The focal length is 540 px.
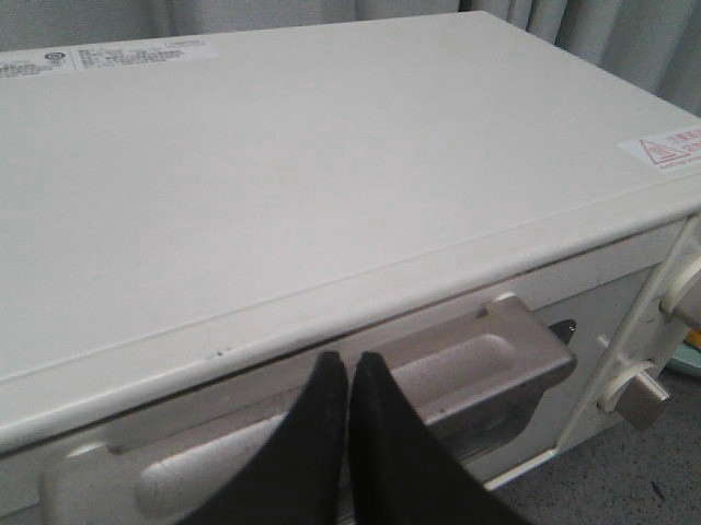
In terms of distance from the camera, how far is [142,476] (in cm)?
11.1

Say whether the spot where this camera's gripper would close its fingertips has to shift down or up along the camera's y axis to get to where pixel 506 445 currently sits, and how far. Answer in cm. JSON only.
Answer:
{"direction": "down", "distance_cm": 6.5}

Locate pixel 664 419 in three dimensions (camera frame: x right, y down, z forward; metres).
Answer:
(0.206, 0.117, 0.358)

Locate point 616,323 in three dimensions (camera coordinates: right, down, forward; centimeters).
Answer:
(10.9, 3.4, 22.5)

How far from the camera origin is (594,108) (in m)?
0.238

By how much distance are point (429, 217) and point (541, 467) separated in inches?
9.03

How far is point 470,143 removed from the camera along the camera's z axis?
20.5 cm

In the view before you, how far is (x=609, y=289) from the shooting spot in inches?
7.90

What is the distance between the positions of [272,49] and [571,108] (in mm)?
140

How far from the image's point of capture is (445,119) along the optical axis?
8.62 inches

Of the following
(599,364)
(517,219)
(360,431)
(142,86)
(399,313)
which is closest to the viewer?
(360,431)

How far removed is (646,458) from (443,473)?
33.0 centimetres

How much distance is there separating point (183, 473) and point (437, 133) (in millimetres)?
148

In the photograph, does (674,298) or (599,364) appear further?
(599,364)

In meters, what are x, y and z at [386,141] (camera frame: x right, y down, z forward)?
(0.013, -0.037, 0.201)

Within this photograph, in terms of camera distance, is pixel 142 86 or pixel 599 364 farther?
pixel 599 364

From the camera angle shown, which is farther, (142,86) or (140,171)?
(142,86)

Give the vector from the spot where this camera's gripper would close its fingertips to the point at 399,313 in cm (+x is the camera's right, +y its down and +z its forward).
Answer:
(1.3, -1.4, 2.3)

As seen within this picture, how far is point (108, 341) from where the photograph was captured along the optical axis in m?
0.119

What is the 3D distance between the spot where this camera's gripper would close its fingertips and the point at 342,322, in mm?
20

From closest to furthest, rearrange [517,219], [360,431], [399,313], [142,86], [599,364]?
[360,431], [399,313], [517,219], [142,86], [599,364]

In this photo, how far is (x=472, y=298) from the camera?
153mm

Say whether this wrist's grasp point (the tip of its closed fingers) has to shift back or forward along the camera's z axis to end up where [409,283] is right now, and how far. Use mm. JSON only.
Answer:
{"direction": "forward", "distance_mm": 26}

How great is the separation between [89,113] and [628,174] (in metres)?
0.196

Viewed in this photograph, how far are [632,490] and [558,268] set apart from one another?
22.6cm

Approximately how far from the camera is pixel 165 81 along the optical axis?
224 mm

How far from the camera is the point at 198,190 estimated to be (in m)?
0.166
